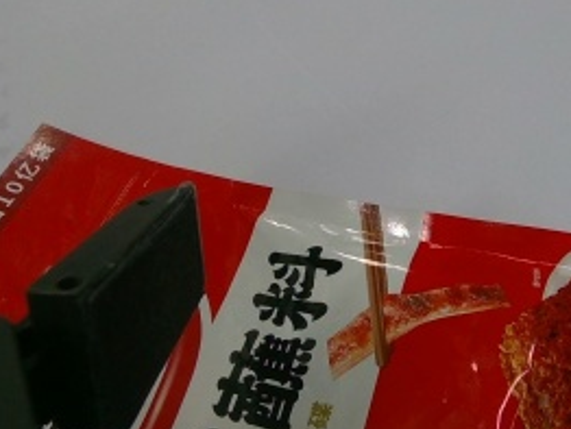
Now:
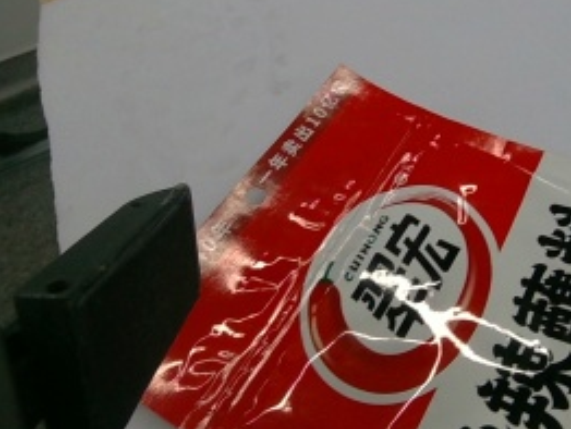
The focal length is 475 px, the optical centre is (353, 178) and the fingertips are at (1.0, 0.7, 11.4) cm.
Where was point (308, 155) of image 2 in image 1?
out of view
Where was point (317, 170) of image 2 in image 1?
[4, 262]
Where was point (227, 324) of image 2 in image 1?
out of view
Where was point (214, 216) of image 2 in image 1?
out of view
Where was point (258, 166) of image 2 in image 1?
out of view
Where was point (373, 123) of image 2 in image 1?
[81, 187]
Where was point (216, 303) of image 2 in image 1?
out of view
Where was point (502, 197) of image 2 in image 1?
[223, 252]
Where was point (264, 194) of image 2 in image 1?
out of view
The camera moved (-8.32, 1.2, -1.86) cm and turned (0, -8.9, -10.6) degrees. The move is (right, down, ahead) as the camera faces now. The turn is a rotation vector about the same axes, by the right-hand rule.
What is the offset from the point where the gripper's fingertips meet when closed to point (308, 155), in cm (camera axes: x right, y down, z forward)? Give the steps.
Match in image 1: out of view, so can't triangulate
Depth ≈ 20.2 cm
Right of the camera = (x - centre x) · depth / focal length = (308 - 353) · 20.2 / 475 = -1.9 cm
Down from the camera = (y - centre y) · depth / focal length = (155 - 178) · 20.2 / 475 = -1.0 cm
Offset = (right, down, depth) - fingertips = (-1.9, -1.0, 20.2) - (1.0, 0.7, 11.4) = (-2.9, -1.7, 8.8) cm
If I closed now, would that point be between the fingertips? no
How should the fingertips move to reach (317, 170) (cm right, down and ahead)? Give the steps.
Match in image 1: (4, 262)
Lens distortion: small
Without the rotation = (4, 262) rotated by (0, 8.9, 10.6) degrees = (98, 201)
Parallax in x = 98 - 317 = -219 px
Pixels from centre = 98 - 353 = -255 px
Depth = (focal length · move right - pixels from centre · move ahead) / parallax = (475 · (-8.32) - (-255) · (-1.86)) / (-219) = (-3952 - 474.3) / (-219) = -4426.3 / (-219) = 20.2 cm
Right of the camera = (x - centre x) · depth / focal length = (317 - 353) · 20.2 / 475 = -1.5 cm
Down from the camera = (y - centre y) · depth / focal length = (170 - 178) · 20.2 / 475 = -0.3 cm
Offset = (right, down, depth) - fingertips = (-1.5, -0.3, 20.2) - (1.0, 0.7, 11.4) = (-2.5, -1.0, 8.8) cm
If I closed now, would that point be between the fingertips? no
